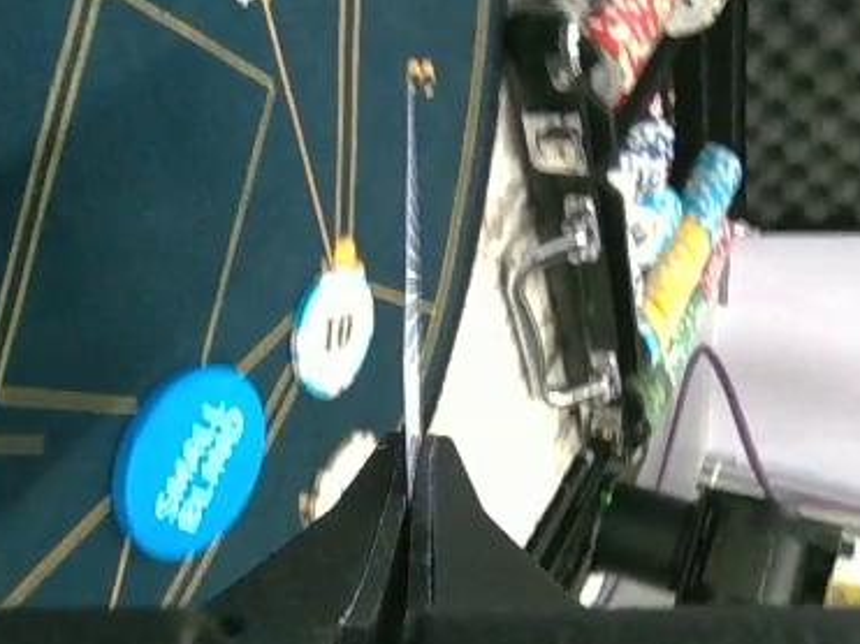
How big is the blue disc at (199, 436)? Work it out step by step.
Actual size ~ 5.1 cm
Endpoints: (148, 553), (230, 368)
Size in the image = sqrt((230 - 148)**2 + (553 - 368)**2) = 202 px
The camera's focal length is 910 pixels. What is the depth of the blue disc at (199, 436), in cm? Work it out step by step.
Distance from the camera = focal length * actual size / size in the image = 910 * 5.1 / 202 = 23.0 cm
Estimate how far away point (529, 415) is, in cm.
47.4
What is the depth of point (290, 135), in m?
0.250
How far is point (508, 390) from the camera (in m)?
0.441
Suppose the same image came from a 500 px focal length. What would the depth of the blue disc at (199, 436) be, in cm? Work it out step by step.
Distance from the camera = focal length * actual size / size in the image = 500 * 5.1 / 202 = 12.6 cm
